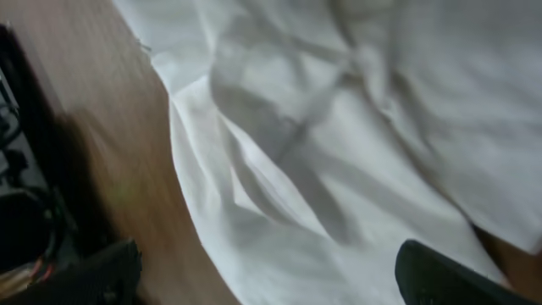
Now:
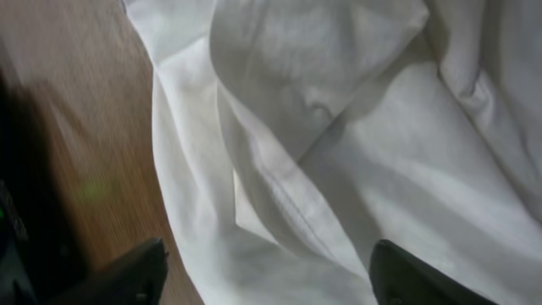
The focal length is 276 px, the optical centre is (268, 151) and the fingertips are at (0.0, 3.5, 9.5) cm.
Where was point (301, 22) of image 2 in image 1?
[268, 68]
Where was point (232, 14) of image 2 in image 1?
[223, 66]
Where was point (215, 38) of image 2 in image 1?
[214, 83]
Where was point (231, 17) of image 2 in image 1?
[223, 68]
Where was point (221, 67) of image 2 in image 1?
[218, 101]
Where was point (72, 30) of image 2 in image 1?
[103, 70]
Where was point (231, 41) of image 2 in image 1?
[224, 82]
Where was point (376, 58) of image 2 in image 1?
[321, 86]
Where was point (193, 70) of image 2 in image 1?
[198, 98]
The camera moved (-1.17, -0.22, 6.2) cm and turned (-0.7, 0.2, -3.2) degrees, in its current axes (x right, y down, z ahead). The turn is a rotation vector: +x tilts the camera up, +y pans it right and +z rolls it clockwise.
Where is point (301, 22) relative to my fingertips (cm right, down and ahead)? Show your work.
Match in image 1: (268, 68)
Lens distortion: small
With the camera's turn undone = (268, 68) rotated by (0.7, -0.2, 3.2) degrees = (272, 64)
Disparity in y = 64 - 22 = 42 px
Pixels from centre = 64 - 151 = -87 px
Depth = (focal length * move down - pixels from centre * move ahead) / disparity = (276 * (-0.22) - (-87) * 6.2) / 42 = (-60.72 - (-539.4)) / 42 = 478.68 / 42 = 11.4 cm
Right of the camera = (x - centre x) * depth / focal length = (301 - 268) * 11.4 / 276 = 1.4 cm
Down from the camera = (y - centre y) * depth / focal length = (22 - 151) * 11.4 / 276 = -5.3 cm
Offset = (right, down, depth) - fingertips = (1.4, -5.3, 11.4) - (0.0, 3.5, 9.5) = (1.4, -8.8, 1.9) cm
Would the fingertips close on that exact spot? no
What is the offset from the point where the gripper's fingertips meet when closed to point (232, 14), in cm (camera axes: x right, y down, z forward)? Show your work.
Match in image 1: (223, 66)
Lens distortion: small
With the camera's turn undone = (223, 66) rotated by (0.7, -0.2, 3.2) degrees = (227, 60)
Disparity in y = 60 - 14 = 46 px
Pixels from centre = 60 - 151 = -91 px
Depth = (focal length * move down - pixels from centre * move ahead) / disparity = (276 * (-0.22) - (-91) * 6.2) / 46 = (-60.72 - (-564.2)) / 46 = 503.48 / 46 = 10.9 cm
Right of the camera = (x - centre x) * depth / focal length = (232 - 268) * 10.9 / 276 = -1.4 cm
Down from the camera = (y - centre y) * depth / focal length = (14 - 151) * 10.9 / 276 = -5.4 cm
Offset = (right, down, depth) - fingertips = (-1.4, -5.4, 10.9) - (0.0, 3.5, 9.5) = (-1.4, -8.9, 1.4) cm
Would the fingertips close on that exact spot? no
